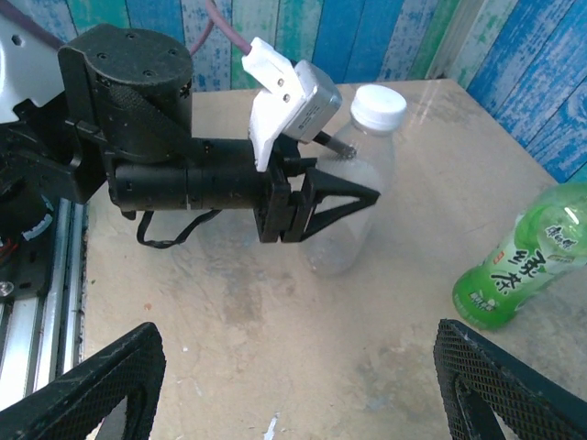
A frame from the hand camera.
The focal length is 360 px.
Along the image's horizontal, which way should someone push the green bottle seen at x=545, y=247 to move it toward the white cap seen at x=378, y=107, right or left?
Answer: left
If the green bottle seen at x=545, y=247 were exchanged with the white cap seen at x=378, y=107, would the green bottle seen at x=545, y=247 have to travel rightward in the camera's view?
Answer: no
